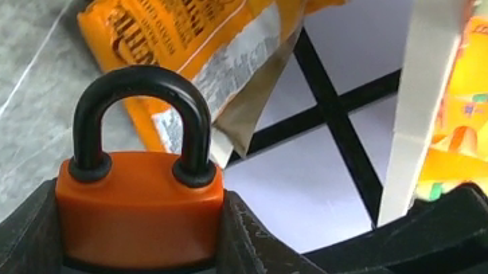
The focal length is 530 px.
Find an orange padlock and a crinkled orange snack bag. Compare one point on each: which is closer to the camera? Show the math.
Orange padlock: pixel (139, 211), depth ≈ 12.6 cm
Crinkled orange snack bag: pixel (205, 10), depth ≈ 37.8 cm
Comparison: 12.6 < 37.8
Closer: orange padlock
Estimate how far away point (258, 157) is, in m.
0.755
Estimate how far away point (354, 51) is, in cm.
63.1
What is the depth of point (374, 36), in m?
0.626
